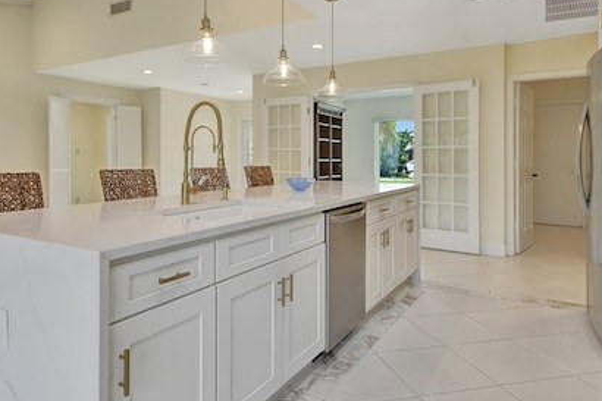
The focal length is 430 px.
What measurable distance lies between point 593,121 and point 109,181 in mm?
2865

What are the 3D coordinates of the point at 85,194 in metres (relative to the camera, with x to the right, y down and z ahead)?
(-4.24, -0.13, 8.33)

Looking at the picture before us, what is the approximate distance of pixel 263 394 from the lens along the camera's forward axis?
1799 mm

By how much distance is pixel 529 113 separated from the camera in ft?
18.0

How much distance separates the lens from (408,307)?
3.30 m

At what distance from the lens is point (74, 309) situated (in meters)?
1.12

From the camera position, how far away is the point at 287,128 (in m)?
6.17

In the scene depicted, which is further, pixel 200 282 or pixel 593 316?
pixel 593 316

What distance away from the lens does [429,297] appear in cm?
355

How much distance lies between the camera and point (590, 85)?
8.75 ft

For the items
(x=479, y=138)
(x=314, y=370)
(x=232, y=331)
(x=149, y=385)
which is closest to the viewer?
(x=149, y=385)

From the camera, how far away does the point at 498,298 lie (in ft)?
11.6

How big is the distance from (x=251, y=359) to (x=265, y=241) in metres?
0.45

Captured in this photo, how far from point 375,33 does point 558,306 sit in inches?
115

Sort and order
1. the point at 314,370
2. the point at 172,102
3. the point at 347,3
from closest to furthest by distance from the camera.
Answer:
the point at 314,370
the point at 347,3
the point at 172,102

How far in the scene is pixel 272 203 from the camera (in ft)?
7.59

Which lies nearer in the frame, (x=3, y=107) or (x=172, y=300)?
(x=172, y=300)

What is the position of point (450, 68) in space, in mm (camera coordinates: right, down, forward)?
(1723, -1550, 5048)

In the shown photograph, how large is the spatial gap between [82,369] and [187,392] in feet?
1.25

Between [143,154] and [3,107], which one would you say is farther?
[143,154]

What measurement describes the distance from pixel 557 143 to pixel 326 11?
5.10 m

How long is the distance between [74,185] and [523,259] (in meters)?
7.62

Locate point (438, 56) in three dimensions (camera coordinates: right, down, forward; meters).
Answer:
(1.61, -1.71, 5.11)
